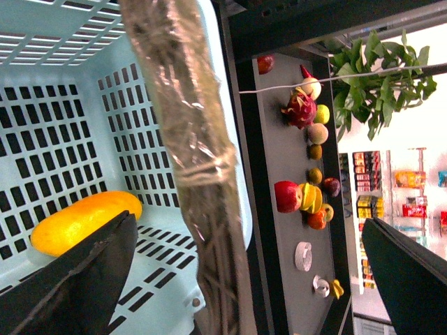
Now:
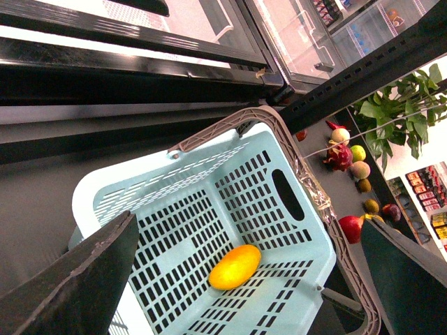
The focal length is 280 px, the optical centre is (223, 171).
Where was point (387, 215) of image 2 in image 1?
[327, 189]
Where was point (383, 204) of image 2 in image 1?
[327, 176]
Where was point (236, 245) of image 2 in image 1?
[112, 187]
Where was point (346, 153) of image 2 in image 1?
[309, 108]
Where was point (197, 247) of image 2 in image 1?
[26, 177]
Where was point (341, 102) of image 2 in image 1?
[332, 24]
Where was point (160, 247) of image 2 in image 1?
out of view
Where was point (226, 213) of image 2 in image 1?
[108, 135]
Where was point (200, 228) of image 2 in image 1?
[43, 147]
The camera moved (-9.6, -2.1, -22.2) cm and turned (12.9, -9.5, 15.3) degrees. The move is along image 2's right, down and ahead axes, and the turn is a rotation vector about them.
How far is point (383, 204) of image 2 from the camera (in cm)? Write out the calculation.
Match in image 1: (327, 176)
Lens distortion: small
Without the rotation = (327, 176) rotated by (-12.9, 9.5, -15.3) degrees = (392, 205)
Parallax in x = 392 − 383 = 9 px, too small to triangulate
Estimated depth ≈ 142.2 cm
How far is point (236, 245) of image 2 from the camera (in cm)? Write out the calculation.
Match in image 1: (112, 187)
Lens distortion: small
Without the rotation = (112, 187) rotated by (-12.9, 9.5, -15.3) degrees = (175, 272)
Parallax in x = 175 − 236 = -61 px
Pixels from centre = 175 − 223 = -48 px
Depth = (focal length × move right − pixels from centre × move ahead) / parallax = (280 × (-9.6) − (-48) × (-22.2)) / (-61) = (-2688 − 1065.6) / (-61) = -3753.6 / (-61) = 61.5 cm
